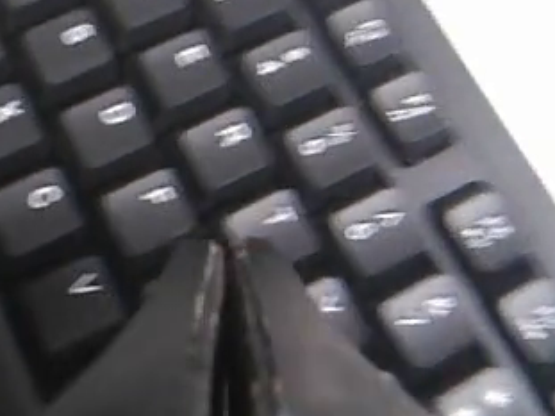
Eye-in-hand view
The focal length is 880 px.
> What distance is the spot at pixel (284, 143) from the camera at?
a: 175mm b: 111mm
a
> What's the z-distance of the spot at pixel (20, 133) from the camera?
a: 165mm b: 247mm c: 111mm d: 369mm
a
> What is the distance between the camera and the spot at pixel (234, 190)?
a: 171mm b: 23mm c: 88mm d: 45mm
a
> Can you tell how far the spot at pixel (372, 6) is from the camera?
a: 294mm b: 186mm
b
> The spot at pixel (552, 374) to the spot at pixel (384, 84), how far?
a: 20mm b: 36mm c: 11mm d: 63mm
d
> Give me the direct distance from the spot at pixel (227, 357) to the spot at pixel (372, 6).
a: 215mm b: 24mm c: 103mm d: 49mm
c
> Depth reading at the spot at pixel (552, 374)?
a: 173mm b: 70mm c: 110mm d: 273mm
a
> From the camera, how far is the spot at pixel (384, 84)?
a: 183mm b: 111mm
a
